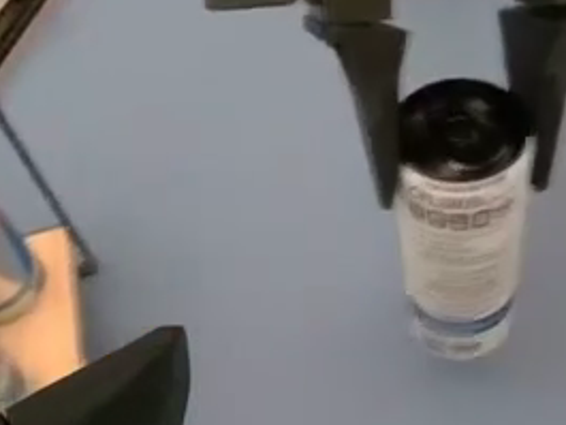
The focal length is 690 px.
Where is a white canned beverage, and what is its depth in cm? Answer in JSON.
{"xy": [462, 195], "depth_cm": 27.4}
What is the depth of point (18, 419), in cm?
7.3
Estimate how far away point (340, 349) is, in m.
0.450
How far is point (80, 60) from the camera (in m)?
0.628
